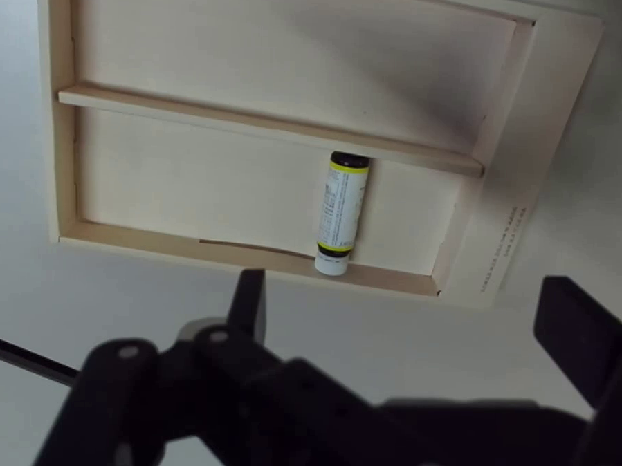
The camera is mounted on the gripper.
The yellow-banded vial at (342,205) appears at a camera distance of 30.5 cm.
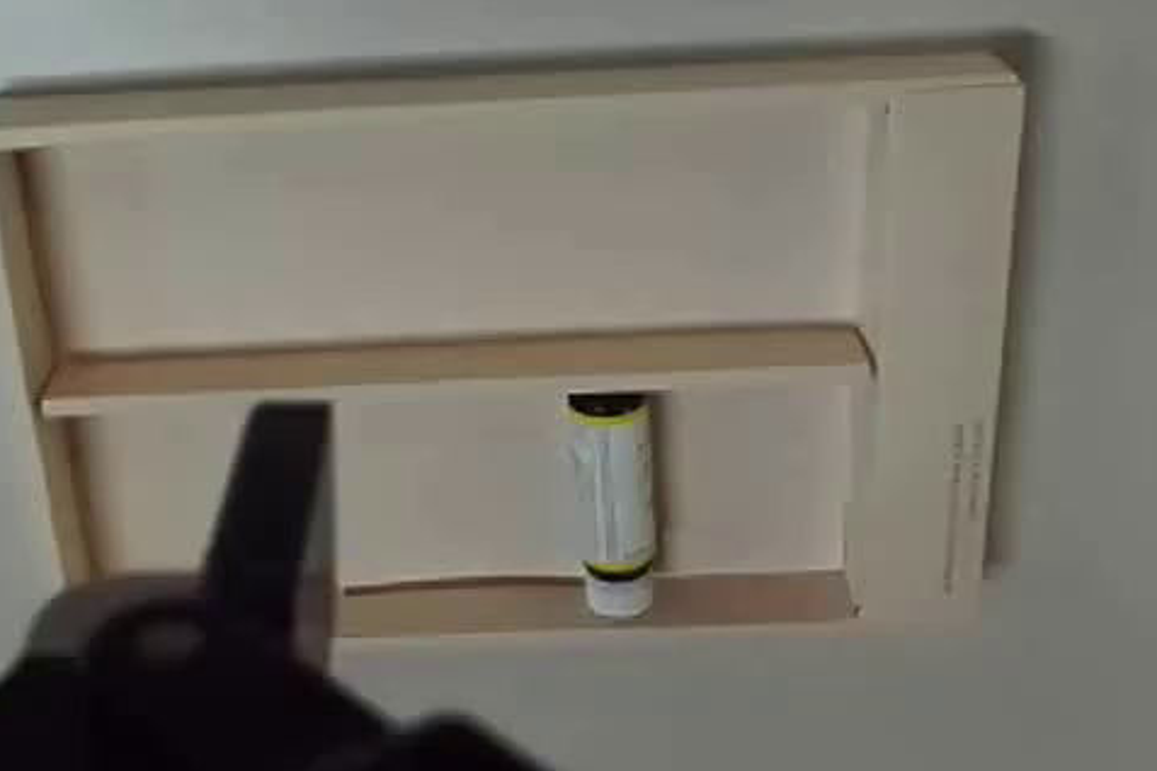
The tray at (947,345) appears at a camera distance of 50.9 cm.
